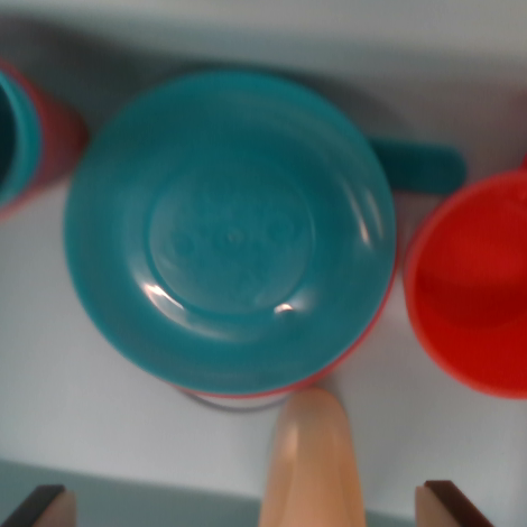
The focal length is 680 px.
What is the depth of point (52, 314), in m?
0.226
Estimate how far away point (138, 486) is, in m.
0.231
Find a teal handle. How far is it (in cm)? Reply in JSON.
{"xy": [422, 165], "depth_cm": 21.0}
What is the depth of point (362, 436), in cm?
22.3
